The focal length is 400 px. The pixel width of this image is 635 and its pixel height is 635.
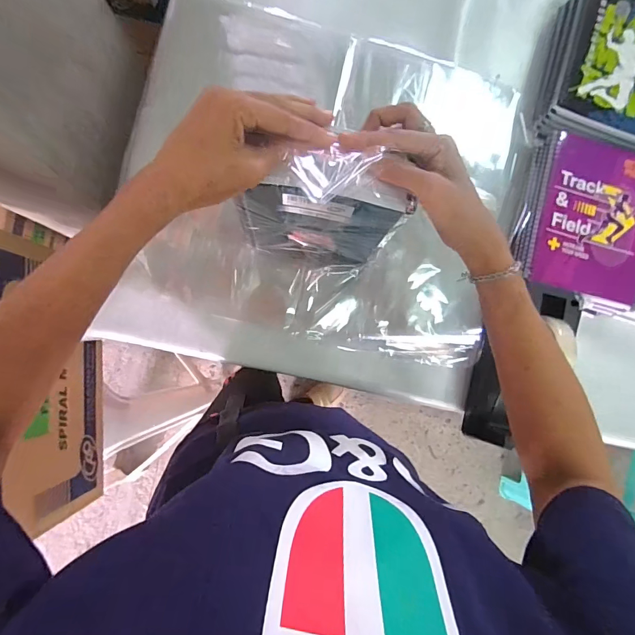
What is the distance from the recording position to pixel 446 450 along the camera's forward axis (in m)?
1.302

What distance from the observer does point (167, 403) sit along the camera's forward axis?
3.375 ft

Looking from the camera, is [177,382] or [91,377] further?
[177,382]

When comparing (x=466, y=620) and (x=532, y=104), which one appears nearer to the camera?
(x=466, y=620)

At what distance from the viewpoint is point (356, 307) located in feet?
1.731

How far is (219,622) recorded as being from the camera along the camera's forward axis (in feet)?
0.615

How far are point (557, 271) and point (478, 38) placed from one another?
1.133 ft

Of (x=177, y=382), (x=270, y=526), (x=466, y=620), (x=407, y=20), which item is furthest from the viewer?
(x=177, y=382)

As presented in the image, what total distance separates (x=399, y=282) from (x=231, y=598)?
0.418m

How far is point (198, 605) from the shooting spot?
19.6 cm

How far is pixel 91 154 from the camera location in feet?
2.000

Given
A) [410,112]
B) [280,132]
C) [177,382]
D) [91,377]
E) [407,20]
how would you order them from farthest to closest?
[177,382] → [91,377] → [407,20] → [410,112] → [280,132]

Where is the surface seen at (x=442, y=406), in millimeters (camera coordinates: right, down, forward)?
(172, 121, 540)

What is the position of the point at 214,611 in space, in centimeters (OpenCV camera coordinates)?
(-4.8, 13.9, 19.3)

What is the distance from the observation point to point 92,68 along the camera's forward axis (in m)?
0.568

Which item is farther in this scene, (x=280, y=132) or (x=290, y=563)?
(x=280, y=132)

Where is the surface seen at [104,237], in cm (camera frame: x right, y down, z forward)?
(-14.7, -5.6, 29.1)

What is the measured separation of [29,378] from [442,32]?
2.066ft

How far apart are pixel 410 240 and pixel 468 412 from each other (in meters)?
0.238

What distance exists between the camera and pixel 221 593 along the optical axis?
0.660 ft

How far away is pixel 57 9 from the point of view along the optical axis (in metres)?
0.486

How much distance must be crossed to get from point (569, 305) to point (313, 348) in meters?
0.309

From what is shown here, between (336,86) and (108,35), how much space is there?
333 millimetres
